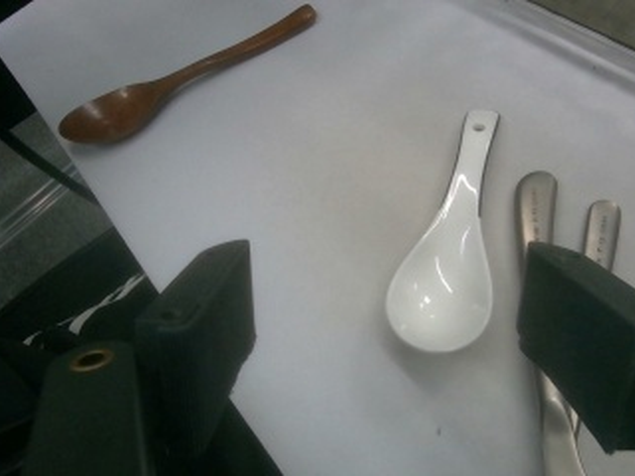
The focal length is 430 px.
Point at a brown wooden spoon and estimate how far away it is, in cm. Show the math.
Pixel: (110, 118)
Opposite edges: (66, 138), (306, 27)
Size in the image = sqrt((306 - 66)^2 + (138 - 27)^2) = 264 px
Physical size: about 17.3 cm
Depth = focal length * physical size / size in the image = 430 * 17.3 / 264 = 28.2 cm
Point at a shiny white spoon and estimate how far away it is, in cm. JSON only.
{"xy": [439, 302], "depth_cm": 18.3}
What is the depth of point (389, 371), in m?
0.19
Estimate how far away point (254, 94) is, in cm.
27.4
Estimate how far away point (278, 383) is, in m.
0.19
